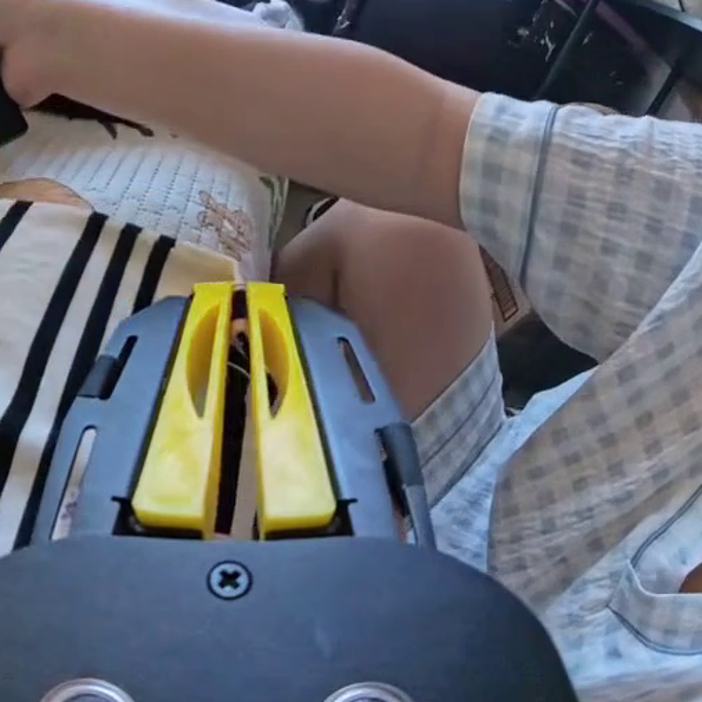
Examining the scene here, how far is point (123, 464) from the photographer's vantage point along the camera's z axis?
0.06 meters

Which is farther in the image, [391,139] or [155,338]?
[391,139]

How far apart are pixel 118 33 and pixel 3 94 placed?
10.0cm

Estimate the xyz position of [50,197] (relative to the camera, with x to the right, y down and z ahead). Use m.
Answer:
(-0.178, -0.088, 0.171)

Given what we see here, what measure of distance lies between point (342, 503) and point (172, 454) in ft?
0.11

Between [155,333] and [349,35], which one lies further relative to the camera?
[349,35]

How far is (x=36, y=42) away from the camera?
0.12 m

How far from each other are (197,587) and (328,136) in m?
0.20

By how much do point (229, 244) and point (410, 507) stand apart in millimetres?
211

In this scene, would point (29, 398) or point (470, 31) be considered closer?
point (29, 398)

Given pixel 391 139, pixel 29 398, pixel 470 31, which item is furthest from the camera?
pixel 470 31

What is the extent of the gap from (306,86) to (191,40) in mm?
65

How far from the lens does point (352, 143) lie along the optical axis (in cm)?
18.8

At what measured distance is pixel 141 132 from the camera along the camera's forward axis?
237 millimetres

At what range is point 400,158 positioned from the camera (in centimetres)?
19.6

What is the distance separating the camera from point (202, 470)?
6.9 centimetres

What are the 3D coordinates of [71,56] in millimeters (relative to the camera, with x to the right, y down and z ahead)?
(-144, -157, 129)

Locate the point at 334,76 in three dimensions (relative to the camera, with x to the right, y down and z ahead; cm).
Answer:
(-0.1, -13.7, 16.6)

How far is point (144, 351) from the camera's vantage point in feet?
0.28

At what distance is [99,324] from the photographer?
5.85 inches

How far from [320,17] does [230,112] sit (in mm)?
1049

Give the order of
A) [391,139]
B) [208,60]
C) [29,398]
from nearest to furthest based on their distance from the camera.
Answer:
[29,398], [208,60], [391,139]

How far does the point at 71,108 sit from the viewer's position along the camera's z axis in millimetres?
213
